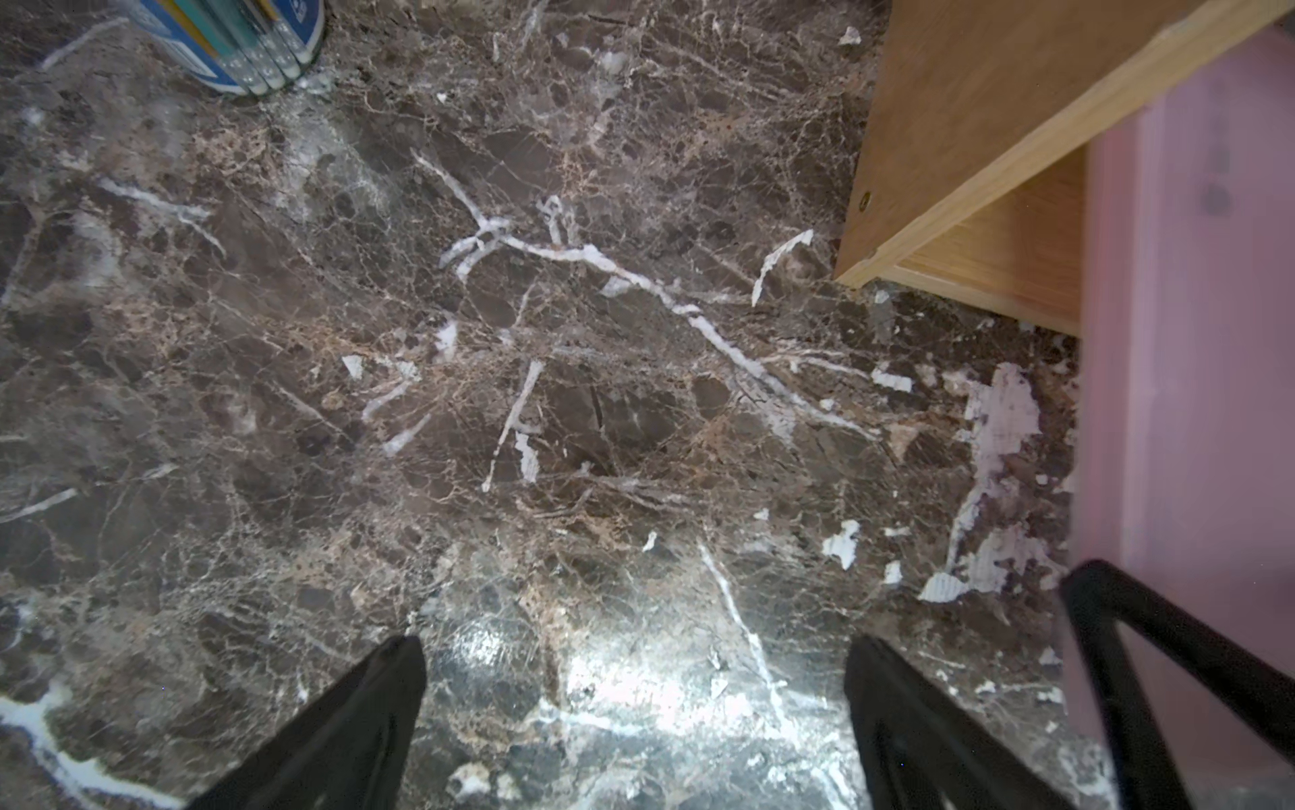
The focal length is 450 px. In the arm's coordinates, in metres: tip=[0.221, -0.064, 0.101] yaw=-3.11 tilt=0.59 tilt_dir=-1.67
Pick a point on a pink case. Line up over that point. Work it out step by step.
Pink case: at (1157, 285)
Going straight down, the gripper lands at: (613, 561)
Gap right in the image ≈ 0.147 m
Gap up in the image ≈ 0.084 m
Image right, in the arm's axes = (cos(yaw), sin(yaw)) = (cos(-3.11), sin(-3.11)) = (-1.000, -0.032)
Image up, in the arm's axes = (-sin(yaw), cos(yaw)) = (0.032, -1.000)
Move = gap right × image right + gap up × image up = 0.147 × (-1.000, -0.032) + 0.084 × (0.032, -1.000) = (-0.144, -0.089) m
Goal = tip + move = (0.221, -0.064) + (-0.144, -0.089) = (0.077, -0.153) m
Distance to move = √((-0.144)² + (-0.089)²) = 0.169 m
Lined up before the move (within 0.02 m)? 0.169 ≥ 0.02, so no
